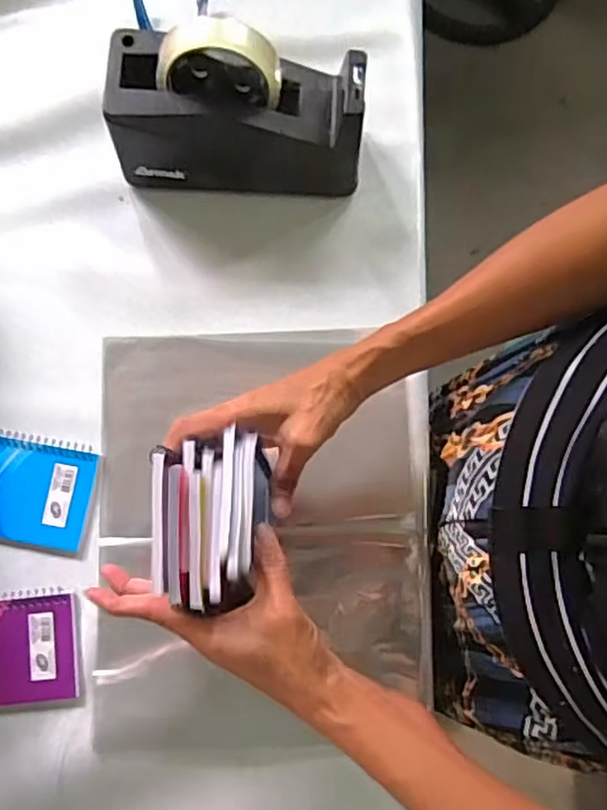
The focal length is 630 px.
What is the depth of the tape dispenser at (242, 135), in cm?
50.0
